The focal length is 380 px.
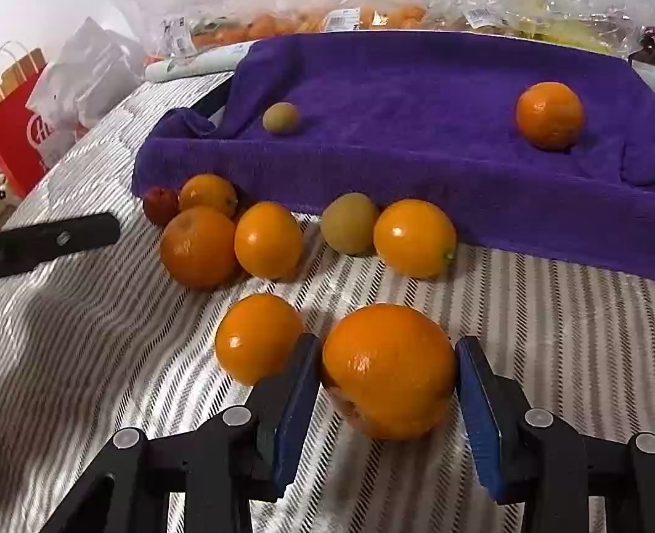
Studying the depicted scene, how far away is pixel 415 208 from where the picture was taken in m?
0.151

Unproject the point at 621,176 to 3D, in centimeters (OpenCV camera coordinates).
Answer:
(16.6, -5.1, 16.4)

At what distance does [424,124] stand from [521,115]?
0.067m

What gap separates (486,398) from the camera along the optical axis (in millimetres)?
78

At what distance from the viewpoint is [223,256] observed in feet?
0.567

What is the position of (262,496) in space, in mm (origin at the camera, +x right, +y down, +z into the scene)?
(-15, 46, 67)

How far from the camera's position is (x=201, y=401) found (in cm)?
14.2

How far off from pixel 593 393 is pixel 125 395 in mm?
196

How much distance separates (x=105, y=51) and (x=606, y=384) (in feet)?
2.367

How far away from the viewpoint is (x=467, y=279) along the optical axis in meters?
0.158

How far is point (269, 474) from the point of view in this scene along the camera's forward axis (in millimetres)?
66

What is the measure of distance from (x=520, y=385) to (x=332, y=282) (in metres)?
0.092

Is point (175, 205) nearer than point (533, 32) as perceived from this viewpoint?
Yes

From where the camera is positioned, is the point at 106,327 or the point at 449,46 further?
the point at 449,46

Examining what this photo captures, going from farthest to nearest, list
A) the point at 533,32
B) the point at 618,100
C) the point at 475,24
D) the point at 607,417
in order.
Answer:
the point at 475,24
the point at 533,32
the point at 618,100
the point at 607,417

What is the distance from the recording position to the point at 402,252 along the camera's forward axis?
0.150m

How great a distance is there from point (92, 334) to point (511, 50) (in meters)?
0.366

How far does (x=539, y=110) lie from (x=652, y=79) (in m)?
0.198

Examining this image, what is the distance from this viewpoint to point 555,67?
24.2 cm

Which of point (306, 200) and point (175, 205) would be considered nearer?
point (306, 200)

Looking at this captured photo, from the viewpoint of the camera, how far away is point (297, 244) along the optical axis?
0.170m

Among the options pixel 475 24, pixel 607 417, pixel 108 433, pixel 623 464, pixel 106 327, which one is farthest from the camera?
pixel 475 24

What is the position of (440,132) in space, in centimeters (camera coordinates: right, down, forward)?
(7.1, -8.6, 22.5)
